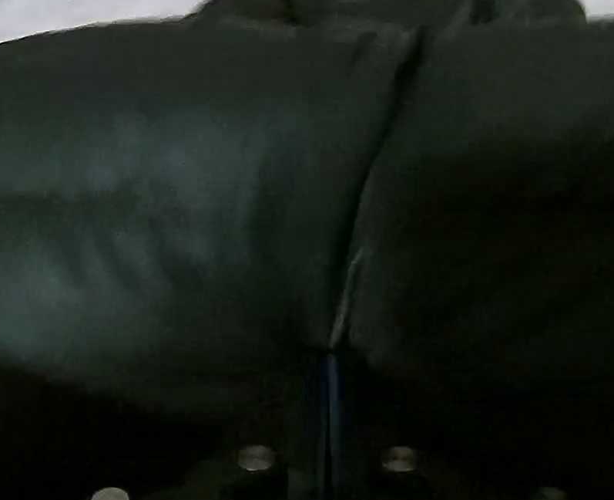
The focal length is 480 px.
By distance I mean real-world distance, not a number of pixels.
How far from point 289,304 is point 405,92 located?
6.4 centimetres

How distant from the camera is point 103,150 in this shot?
0.391 feet

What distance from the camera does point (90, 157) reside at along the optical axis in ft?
0.392

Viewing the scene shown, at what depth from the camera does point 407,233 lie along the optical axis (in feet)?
0.379

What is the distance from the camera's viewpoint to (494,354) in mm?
109

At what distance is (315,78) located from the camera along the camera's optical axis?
120 mm

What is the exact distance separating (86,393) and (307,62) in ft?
0.372

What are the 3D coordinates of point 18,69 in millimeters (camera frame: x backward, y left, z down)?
(-125, 94, -57)

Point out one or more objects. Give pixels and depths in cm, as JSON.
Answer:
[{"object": "dark jacket", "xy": [178, 184], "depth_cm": 11.9}]

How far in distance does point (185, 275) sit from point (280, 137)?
4.3cm

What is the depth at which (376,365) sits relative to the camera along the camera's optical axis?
117 millimetres

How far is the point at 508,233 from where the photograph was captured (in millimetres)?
110

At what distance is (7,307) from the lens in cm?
12.3

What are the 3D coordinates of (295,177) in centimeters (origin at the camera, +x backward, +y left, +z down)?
(-11.8, 0.3, -1.8)
